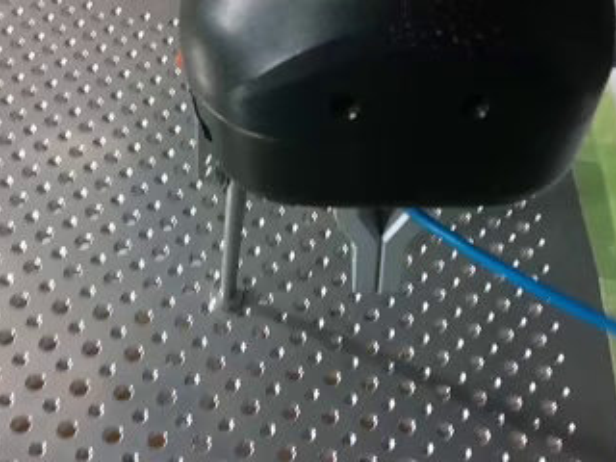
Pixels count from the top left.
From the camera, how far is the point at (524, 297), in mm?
346 mm
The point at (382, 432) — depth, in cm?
28.9 cm
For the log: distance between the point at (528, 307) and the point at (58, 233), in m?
0.271 m
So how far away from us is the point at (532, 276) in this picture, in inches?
14.0 in
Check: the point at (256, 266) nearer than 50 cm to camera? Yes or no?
Yes
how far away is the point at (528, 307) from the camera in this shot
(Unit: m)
0.345 m
